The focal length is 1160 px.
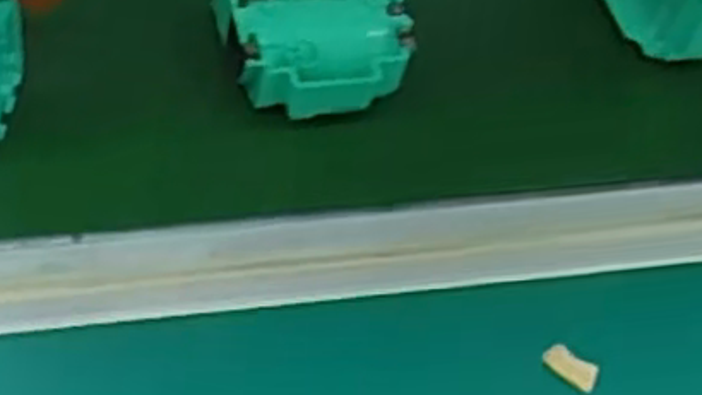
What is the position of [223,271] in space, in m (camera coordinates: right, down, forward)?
(-0.049, 0.028, 0.447)

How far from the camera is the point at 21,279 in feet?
1.41

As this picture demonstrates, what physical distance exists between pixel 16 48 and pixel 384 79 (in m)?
0.15

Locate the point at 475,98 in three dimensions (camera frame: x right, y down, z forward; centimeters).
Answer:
(5.4, -4.4, 52.0)

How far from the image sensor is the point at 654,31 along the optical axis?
544mm

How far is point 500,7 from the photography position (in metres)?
0.54

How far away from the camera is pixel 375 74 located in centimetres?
47.8

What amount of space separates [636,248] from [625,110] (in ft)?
0.28

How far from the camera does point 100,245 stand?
17.46 inches

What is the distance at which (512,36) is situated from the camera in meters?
0.54

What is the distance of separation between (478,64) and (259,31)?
0.11 metres

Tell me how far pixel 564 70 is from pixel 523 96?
0.081ft

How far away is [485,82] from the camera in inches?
20.60

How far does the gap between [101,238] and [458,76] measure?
0.18m

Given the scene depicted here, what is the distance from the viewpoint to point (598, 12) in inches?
21.92

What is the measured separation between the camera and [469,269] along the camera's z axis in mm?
460

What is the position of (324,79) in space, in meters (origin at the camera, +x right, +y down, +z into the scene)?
(-0.011, -0.048, 0.470)
